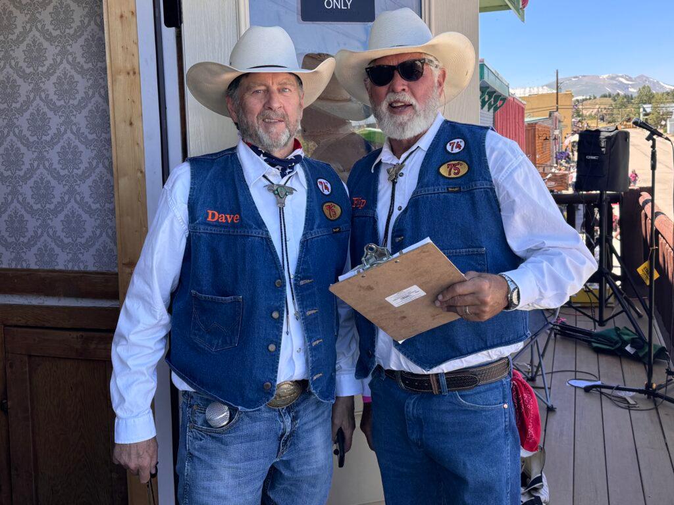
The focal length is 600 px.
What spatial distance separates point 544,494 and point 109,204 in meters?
2.58

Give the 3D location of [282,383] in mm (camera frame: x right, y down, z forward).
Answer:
(-159, 385, 1749)

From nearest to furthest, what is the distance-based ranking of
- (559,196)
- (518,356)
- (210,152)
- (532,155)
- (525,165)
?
(525,165) → (210,152) → (518,356) → (559,196) → (532,155)

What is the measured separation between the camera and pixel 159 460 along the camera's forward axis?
2.42m

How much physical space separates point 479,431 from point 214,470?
2.51 feet

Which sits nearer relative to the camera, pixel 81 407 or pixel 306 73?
pixel 306 73

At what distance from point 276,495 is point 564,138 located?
141 feet

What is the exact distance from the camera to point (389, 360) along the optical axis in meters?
1.83

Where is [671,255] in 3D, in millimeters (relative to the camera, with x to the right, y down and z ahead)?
(2912, 26, 5195)

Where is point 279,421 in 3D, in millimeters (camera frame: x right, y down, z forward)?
(-169, 495, 1752)

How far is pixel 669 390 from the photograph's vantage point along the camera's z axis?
4.71 m

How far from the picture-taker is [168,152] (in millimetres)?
2371

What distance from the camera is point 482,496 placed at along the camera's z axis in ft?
5.65

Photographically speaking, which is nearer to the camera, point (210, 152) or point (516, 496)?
point (516, 496)

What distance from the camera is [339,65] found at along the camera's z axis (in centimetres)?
218

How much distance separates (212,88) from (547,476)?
9.47ft

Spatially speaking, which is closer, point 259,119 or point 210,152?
point 259,119

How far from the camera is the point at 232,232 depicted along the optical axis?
5.73 ft

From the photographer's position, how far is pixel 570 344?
6.09m

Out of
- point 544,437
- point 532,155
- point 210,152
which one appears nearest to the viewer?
point 210,152

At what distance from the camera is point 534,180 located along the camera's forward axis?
171cm

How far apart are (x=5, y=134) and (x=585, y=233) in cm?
714

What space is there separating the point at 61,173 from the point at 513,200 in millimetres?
2027
